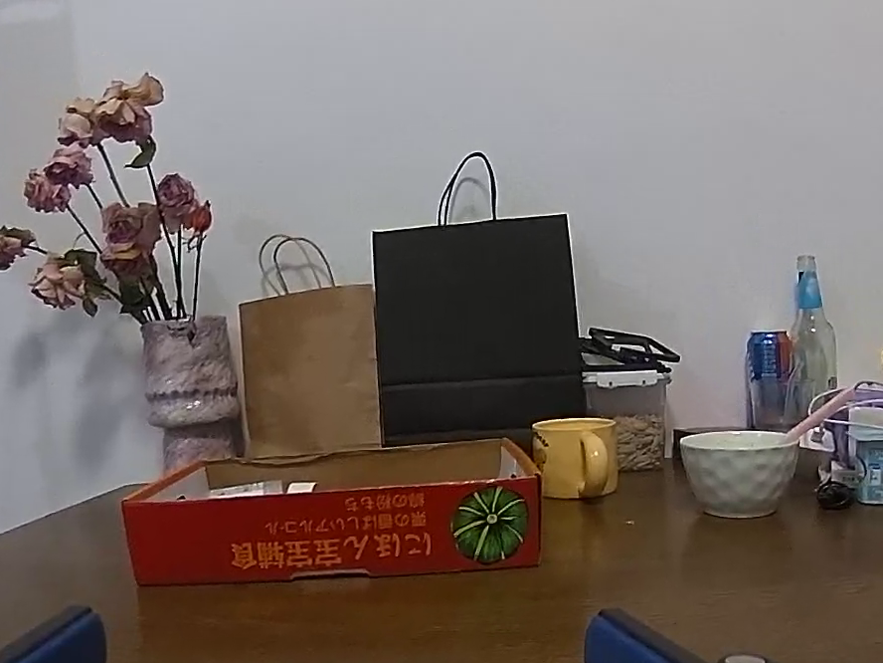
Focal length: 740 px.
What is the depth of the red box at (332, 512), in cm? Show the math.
Physical size ≈ 32.4 cm
Edge pixels: (125, 524), (539, 502)
Size in pixels = √((539 − 125)² + (524 − 502)²) = 415 px
Depth = focal length × physical size ÷ size in pixels = 740 × 32.4 ÷ 415 = 57.8 cm
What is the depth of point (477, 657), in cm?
40.0
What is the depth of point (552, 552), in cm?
58.6
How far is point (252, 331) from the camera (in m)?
1.045
